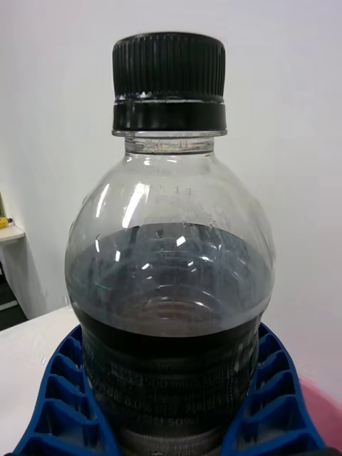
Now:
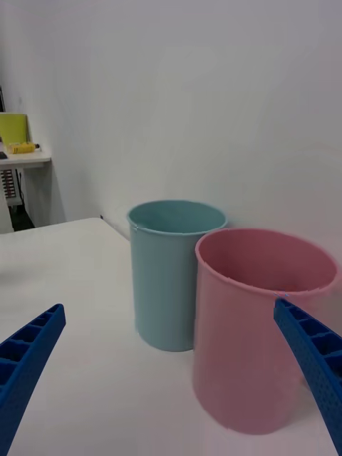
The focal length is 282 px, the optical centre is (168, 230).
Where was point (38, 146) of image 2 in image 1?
[11, 220]
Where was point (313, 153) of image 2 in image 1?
[302, 278]
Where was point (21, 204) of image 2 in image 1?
[2, 274]
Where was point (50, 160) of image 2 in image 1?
[24, 235]
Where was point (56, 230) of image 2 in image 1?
[26, 330]
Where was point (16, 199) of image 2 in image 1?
out of view
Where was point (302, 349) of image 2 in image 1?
on the gripper
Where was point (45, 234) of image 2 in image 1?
[12, 338]
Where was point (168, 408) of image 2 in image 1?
out of view
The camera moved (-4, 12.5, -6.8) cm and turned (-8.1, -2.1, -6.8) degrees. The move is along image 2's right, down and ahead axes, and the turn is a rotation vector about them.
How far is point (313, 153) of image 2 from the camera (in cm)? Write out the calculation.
In image 1: (302, 278)
Lens distortion: small
Without the rotation = (302, 278) rotated by (8.1, 2.1, 6.8) degrees = (308, 254)
Parallax in y = 254 - 153 = 101 px
Pixels from centre = 254 - 230 = 24 px
Depth = (focal length * move down - pixels from centre * move ahead) / parallax = (282 * 12.5 - 24 * (-6.8)) / 101 = (3525 - (-163.2)) / 101 = 3688.2 / 101 = 36.5 cm
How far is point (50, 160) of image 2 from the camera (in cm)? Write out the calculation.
In image 1: (24, 235)
Lens distortion: small
Without the rotation = (24, 235) rotated by (8.1, 2.1, 6.8) degrees = (38, 179)
Parallax in y = 179 - 160 = 19 px
Pixels from centre = 179 - 230 = -51 px
Depth = (focal length * move down - pixels from centre * move ahead) / parallax = (282 * 12.5 - (-51) * (-6.8)) / 19 = (3525 - 346.8) / 19 = 3178.2 / 19 = 167.3 cm
